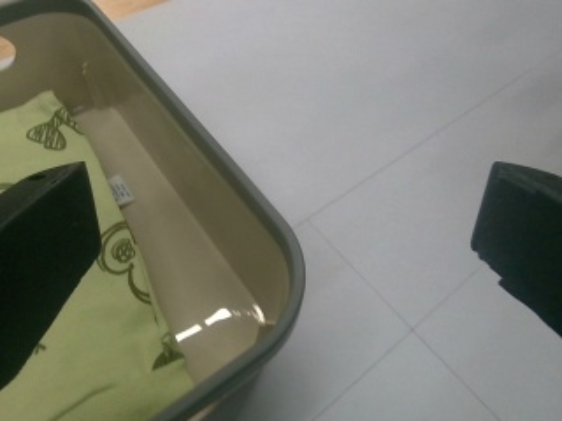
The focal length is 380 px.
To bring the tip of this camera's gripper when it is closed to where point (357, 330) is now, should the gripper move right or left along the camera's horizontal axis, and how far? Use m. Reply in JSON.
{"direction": "right", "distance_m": 0.044}

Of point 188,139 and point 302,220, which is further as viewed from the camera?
point 302,220

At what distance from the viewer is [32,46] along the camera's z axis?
0.249 m

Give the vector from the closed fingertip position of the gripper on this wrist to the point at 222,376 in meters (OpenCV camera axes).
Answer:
(-0.017, 0.057, 0.010)

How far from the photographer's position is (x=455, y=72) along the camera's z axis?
35.7 cm

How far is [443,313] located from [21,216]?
223 mm

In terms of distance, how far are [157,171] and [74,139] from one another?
0.057 meters

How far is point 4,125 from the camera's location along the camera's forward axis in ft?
0.800

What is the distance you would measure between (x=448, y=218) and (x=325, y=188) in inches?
3.36

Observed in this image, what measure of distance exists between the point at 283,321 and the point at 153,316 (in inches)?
3.50

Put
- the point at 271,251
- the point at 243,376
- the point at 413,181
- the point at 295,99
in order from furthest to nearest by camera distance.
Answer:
the point at 295,99, the point at 413,181, the point at 271,251, the point at 243,376

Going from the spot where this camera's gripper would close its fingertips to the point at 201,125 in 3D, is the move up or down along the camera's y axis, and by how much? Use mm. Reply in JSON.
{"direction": "up", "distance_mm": 35}

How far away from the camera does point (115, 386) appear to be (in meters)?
0.152

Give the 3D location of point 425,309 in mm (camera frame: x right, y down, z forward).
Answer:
(85, 58, 228)

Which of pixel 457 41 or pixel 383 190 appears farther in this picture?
pixel 457 41

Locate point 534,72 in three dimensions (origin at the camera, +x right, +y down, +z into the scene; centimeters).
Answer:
(23.3, -12.7, 36.1)

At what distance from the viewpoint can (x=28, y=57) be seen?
25.2cm

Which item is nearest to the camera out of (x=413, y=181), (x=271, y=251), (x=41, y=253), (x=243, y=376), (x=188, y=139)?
(x=41, y=253)

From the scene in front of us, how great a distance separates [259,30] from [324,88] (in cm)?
10.5

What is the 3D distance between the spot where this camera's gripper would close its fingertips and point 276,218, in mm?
44

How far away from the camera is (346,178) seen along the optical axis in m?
0.280

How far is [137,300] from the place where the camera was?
18.8 centimetres

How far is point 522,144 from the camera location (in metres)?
0.309

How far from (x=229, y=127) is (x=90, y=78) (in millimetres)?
110

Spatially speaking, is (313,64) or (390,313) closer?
(390,313)

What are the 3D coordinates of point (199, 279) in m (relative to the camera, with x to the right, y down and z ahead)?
(-0.049, 0.042, 0.226)

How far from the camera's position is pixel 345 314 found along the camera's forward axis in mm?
223
